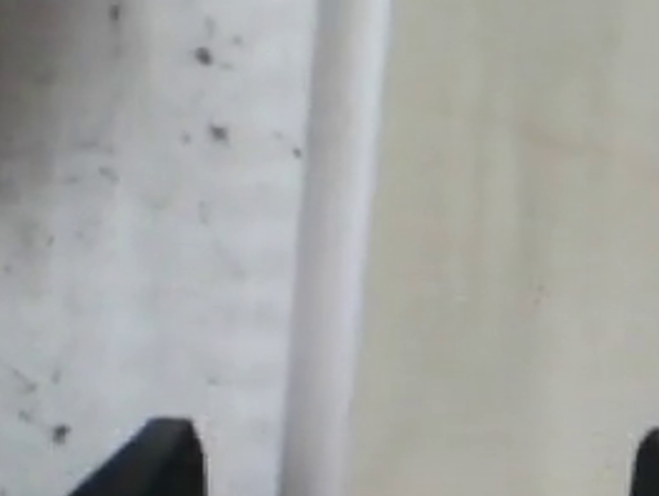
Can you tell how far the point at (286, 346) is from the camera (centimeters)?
18.0 cm.
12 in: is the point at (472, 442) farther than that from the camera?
No.
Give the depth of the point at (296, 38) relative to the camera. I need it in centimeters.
16.9 cm.
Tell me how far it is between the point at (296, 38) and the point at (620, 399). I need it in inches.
2.7 in.
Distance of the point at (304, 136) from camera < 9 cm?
No.
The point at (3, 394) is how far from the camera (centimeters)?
18.9 cm.
